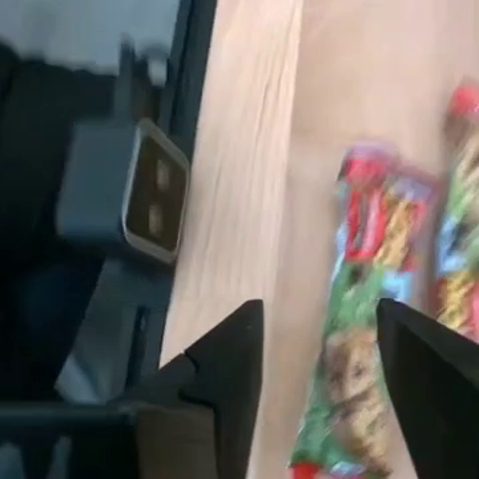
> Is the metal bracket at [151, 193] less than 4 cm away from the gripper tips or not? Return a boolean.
False
